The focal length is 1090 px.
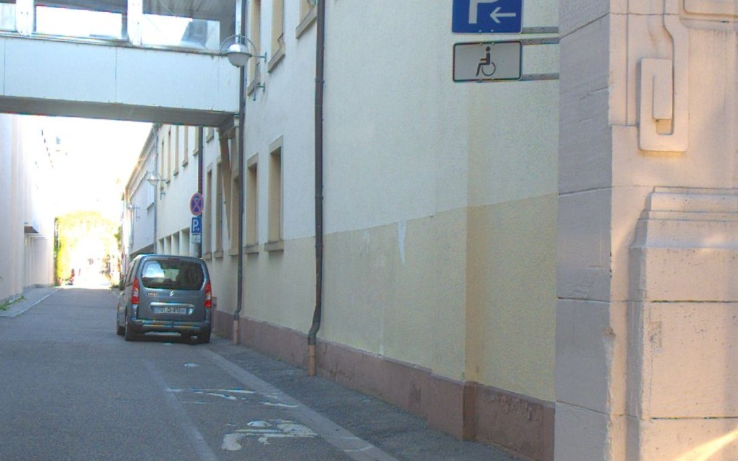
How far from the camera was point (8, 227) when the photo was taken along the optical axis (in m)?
41.2

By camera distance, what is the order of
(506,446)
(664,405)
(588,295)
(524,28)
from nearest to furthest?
(664,405) → (588,295) → (524,28) → (506,446)

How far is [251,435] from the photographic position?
884 cm

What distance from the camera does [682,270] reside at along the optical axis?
3.40 meters

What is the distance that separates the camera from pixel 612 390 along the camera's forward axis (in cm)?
353

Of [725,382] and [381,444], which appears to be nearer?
[725,382]

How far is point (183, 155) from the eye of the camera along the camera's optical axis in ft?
119

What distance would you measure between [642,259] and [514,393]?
4.41 m

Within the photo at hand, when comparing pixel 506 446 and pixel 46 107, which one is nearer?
pixel 506 446

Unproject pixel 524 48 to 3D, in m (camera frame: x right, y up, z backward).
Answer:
(0.90, 1.00, -6.37)

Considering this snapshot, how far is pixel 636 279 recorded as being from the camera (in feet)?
11.4

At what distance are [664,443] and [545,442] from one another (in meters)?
3.82

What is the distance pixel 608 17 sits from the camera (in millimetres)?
3615

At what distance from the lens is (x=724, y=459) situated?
343 centimetres

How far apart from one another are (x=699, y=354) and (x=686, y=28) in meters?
0.99

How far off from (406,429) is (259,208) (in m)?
11.2

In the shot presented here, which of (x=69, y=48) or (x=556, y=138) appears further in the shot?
(x=69, y=48)

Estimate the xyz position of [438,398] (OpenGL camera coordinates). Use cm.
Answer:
(58, -134, -911)

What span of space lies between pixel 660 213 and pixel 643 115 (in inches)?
11.9

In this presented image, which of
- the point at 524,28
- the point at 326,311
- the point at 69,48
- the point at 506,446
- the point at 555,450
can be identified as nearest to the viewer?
the point at 524,28

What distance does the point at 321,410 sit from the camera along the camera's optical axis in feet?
35.9

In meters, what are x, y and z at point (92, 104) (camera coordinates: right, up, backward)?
(-5.45, 2.36, -21.43)

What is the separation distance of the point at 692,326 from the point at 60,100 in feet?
62.8
